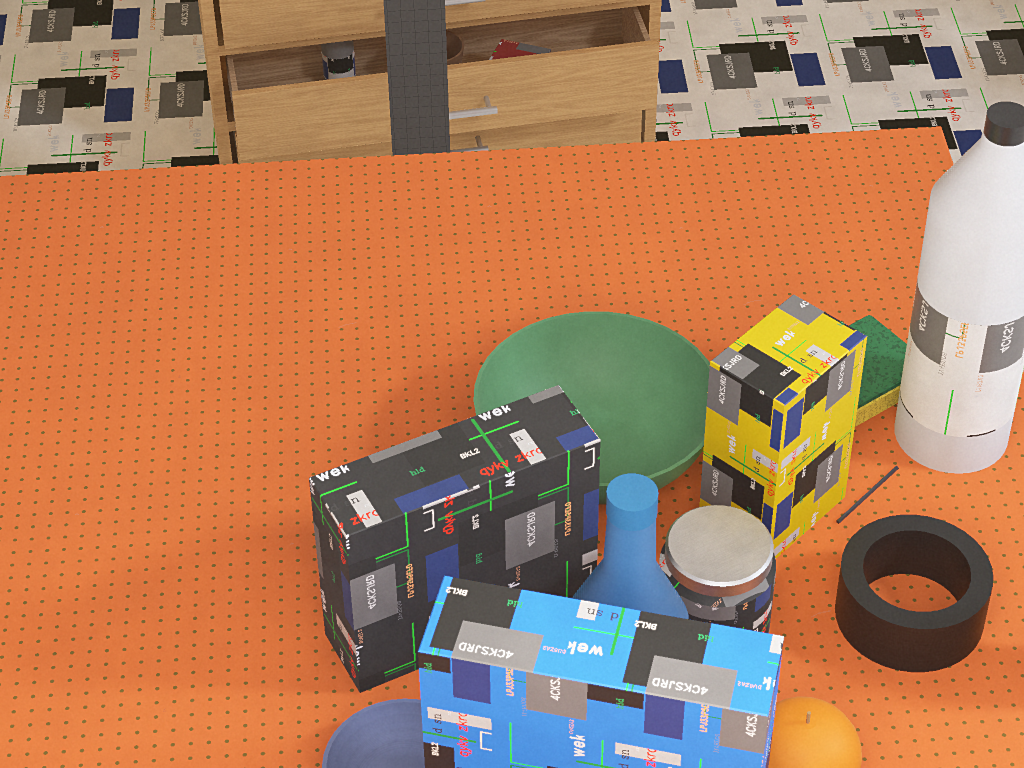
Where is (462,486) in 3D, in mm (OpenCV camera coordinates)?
(-33, 68, 1504)

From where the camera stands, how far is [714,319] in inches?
73.30

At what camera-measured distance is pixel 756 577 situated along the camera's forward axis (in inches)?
60.43

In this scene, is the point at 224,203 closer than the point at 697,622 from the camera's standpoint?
No

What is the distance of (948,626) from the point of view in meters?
1.567

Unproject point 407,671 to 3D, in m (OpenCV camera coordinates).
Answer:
(-0.074, 0.203, 1.599)

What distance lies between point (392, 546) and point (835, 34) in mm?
2356

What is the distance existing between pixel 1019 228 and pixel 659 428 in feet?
1.100

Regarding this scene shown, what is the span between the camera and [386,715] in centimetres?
155.2

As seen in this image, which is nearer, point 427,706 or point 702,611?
point 427,706

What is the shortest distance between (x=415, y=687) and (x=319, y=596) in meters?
0.111

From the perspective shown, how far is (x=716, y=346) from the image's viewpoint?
72.40 inches

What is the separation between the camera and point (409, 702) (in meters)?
1.551

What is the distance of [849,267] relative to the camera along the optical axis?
75.05 inches

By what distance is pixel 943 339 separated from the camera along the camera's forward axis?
165.0 cm

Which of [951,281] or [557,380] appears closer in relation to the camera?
[951,281]

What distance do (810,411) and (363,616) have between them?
1.129 feet

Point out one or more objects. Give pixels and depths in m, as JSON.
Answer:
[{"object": "bottle", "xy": [969, 307], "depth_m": 1.618}]
